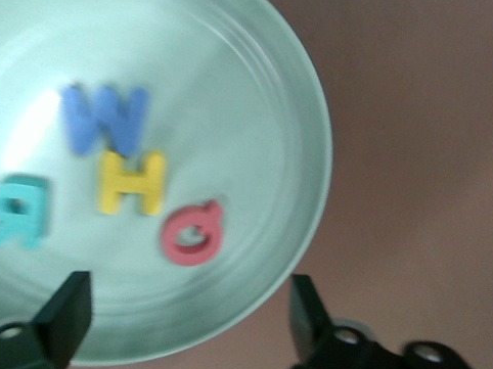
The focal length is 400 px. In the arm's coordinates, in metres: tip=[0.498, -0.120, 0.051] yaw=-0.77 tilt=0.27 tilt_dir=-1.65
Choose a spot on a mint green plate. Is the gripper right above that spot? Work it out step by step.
Mint green plate: at (35, 11)
Spot straight below the gripper: (181, 239)
Offset right in the image ≈ -0.057 m
Offset up in the image ≈ 0.116 m
Image right, in the arm's axes = (cos(yaw), sin(yaw)) = (cos(-0.77), sin(-0.77)) = (0.718, -0.696)
Image up, in the arm's axes = (-sin(yaw), cos(yaw)) = (0.696, 0.718)
Move = offset right * image right + offset up * image up = -0.057 * (0.718, -0.696) + 0.116 * (0.696, 0.718) = (0.040, 0.123) m
New position = tip + move = (0.498, -0.120) + (0.040, 0.123) = (0.538, 0.003) m
Distance to move = sqrt(0.040^2 + 0.123^2) = 0.129 m
Lined up (within 0.02 m)? 0.129 >= 0.02, so no
